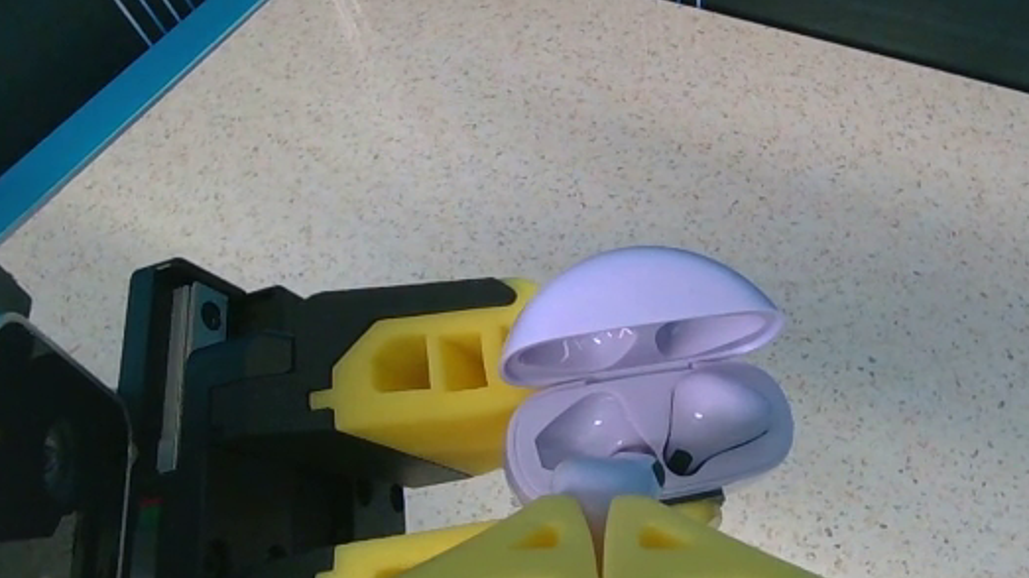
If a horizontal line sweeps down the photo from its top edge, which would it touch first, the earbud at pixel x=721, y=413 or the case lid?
the case lid
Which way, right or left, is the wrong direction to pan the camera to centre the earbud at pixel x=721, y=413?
left
